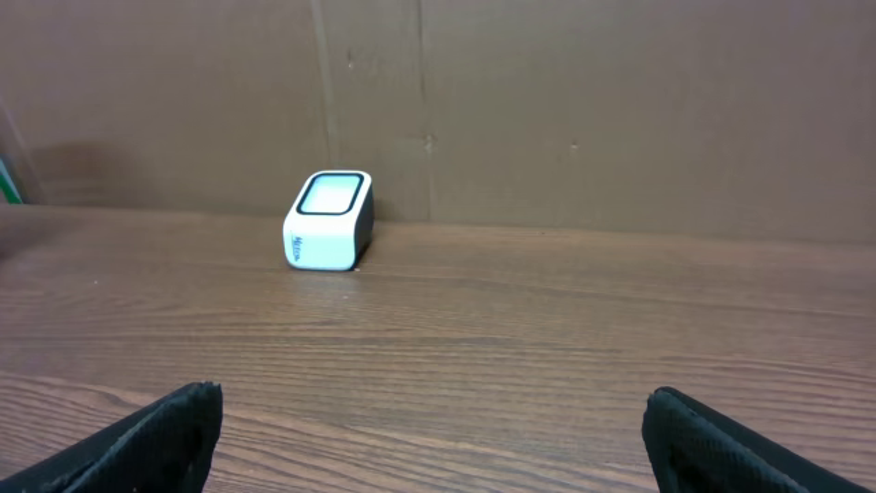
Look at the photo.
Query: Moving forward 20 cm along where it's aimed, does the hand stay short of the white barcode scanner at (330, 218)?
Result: Yep.
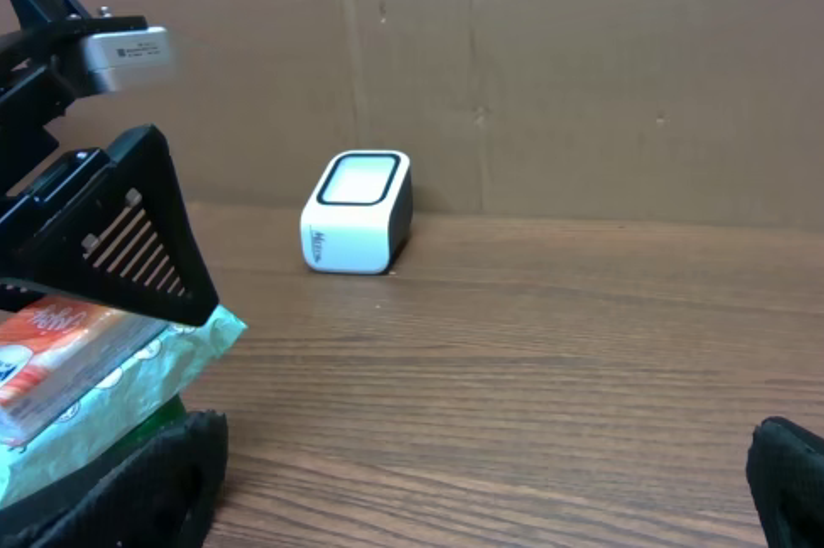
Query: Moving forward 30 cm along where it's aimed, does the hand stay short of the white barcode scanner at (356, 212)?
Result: Yep.
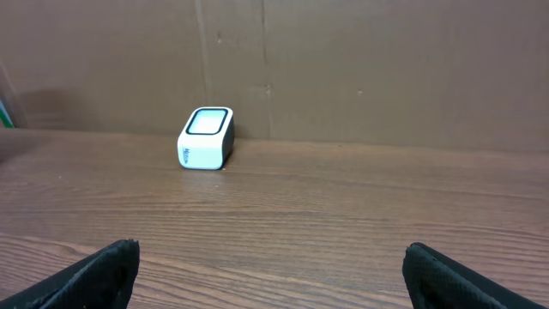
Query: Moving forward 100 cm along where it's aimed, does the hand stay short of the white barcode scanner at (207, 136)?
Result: Nope.
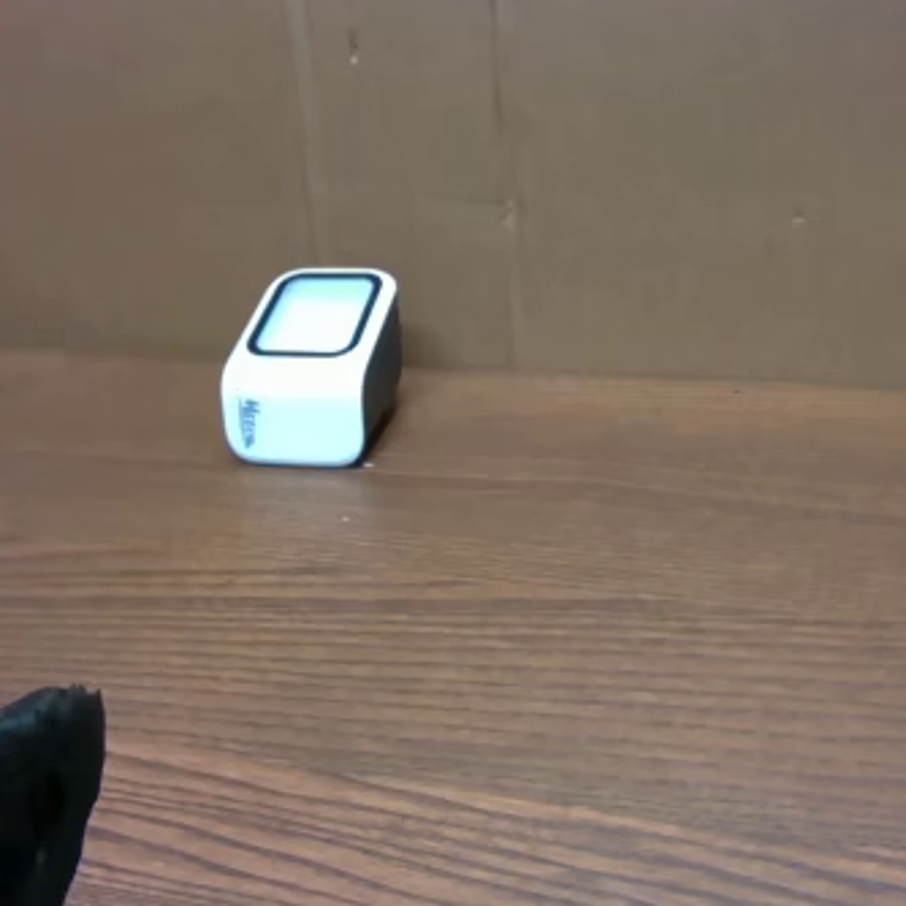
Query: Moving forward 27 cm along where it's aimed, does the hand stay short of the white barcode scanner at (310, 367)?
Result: Yep.
